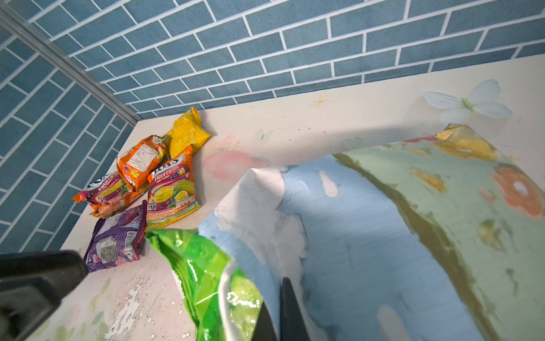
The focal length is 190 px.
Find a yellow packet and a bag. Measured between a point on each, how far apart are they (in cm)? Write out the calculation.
Yellow packet: at (186, 134), depth ≈ 48.6 cm
Bag: at (173, 203), depth ≈ 39.7 cm
Offset across the image ≈ 15.3 cm
Depth offset = 48.6 − 39.7 = 8.9 cm
Straight-line distance = √(offset across the image² + depth offset²) = √(15.3² + 8.9²) = 17.7 cm
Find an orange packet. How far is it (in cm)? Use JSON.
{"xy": [138, 161], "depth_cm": 46.3}
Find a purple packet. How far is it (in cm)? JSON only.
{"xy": [114, 247], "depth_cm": 38.9}
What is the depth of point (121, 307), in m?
0.364
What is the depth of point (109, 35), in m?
0.458
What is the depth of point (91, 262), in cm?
40.7
